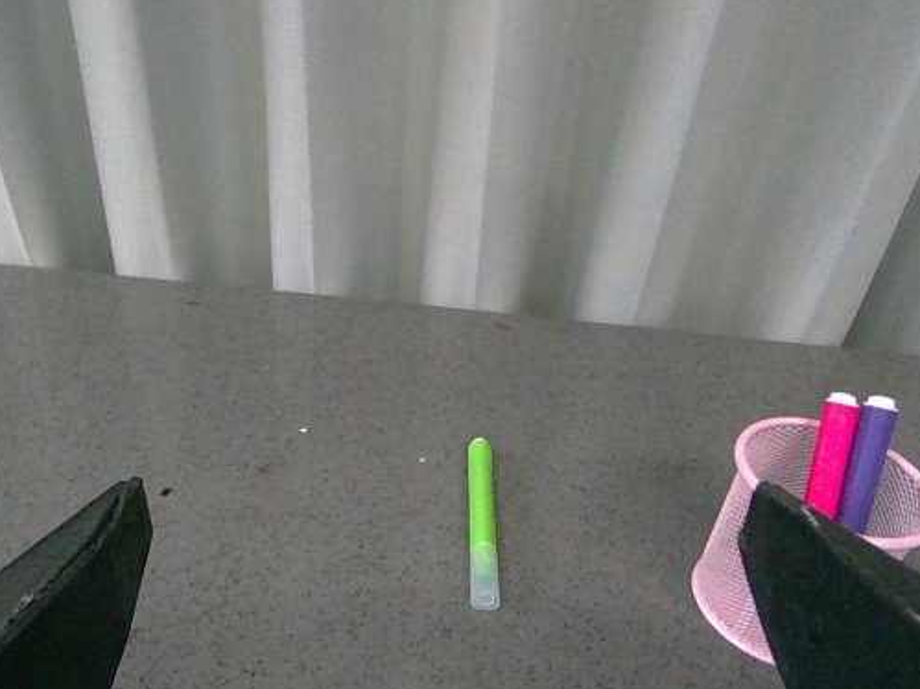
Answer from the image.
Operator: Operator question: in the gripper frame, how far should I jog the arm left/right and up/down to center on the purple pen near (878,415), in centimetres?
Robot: right 23.4 centimeters, down 13.0 centimeters
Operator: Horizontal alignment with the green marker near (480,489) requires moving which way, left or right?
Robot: right
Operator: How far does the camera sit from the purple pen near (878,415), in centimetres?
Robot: 35.0 centimeters
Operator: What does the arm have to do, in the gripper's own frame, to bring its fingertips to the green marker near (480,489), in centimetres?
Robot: right 6.0 centimeters, down 23.4 centimeters, forward 28.2 centimeters
